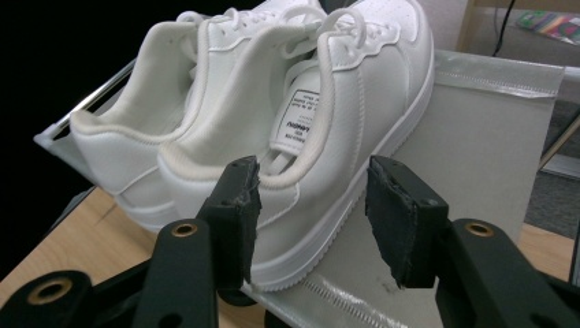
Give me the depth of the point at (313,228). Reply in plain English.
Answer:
The point at (313,228) appears at a camera distance of 17.1 cm.
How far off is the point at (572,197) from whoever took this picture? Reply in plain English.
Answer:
From the viewpoint of this photo, the point at (572,197) is 112.2 cm away.
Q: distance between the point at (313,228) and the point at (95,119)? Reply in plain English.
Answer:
The straight-line distance between the point at (313,228) and the point at (95,119) is 14.0 cm.
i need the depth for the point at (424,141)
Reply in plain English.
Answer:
The point at (424,141) lies at roughly 22.9 cm from the camera.
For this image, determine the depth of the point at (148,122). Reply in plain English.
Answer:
Looking through the camera, the point at (148,122) is about 22.2 cm away.
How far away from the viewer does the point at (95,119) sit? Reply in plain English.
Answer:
The point at (95,119) appears at a camera distance of 16.9 cm.
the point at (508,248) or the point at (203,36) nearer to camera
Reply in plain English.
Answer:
Comparing the point at (508,248) with the point at (203,36), the nearer to the camera is the point at (508,248).
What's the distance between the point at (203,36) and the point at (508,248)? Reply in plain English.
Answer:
Measured in 3D, the distance from the point at (203,36) to the point at (508,248) is 18.5 cm.
